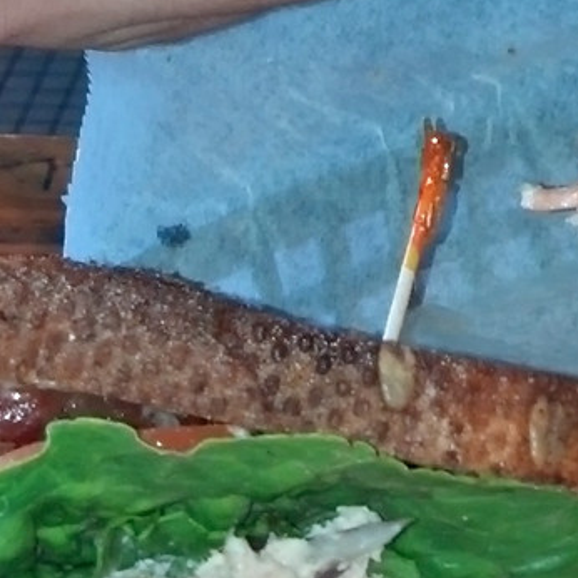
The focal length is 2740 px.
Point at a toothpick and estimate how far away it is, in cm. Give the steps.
Pixel: (421, 219)
Endpoints: (391, 341), (443, 129)
Span in the image = sqrt((443 - 391)^2 + (341 - 129)^2) = 218 px
Real span ≈ 2.8 cm
Distance = focal length * real span / span in the image = 2740 * 2.8 / 218 = 35.2 cm
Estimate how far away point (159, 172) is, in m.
0.380
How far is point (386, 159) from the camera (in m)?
0.391
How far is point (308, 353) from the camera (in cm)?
31.5
